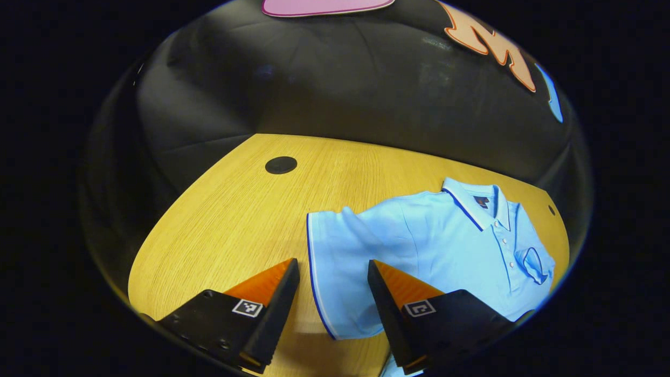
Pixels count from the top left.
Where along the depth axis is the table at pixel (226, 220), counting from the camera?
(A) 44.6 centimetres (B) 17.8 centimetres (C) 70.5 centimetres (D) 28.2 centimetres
B
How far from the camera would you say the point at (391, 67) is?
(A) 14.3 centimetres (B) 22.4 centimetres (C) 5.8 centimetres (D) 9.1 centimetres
B
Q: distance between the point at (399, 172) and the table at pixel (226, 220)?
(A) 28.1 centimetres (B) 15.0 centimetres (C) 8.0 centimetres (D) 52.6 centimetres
A
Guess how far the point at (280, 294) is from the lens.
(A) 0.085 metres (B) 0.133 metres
A
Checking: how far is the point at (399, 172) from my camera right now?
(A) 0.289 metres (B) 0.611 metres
A
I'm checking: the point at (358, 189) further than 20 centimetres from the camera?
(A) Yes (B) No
A
